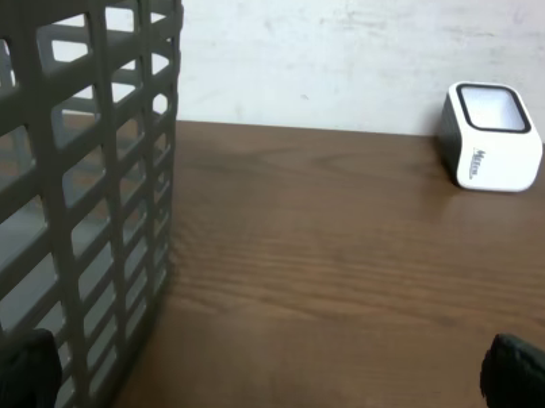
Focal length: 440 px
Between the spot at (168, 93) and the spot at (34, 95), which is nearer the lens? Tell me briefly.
The spot at (34, 95), I think.
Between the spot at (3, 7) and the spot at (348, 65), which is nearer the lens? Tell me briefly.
The spot at (3, 7), I think.
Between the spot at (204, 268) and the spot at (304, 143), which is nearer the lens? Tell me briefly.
The spot at (204, 268), I think.
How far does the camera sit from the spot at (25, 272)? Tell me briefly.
0.131 meters, roughly.
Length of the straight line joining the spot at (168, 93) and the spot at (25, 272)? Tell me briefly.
My estimate is 0.124 meters.
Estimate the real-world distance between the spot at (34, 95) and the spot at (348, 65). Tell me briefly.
roughly 0.502 meters
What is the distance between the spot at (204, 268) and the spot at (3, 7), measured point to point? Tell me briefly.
Somewhere around 0.279 meters.
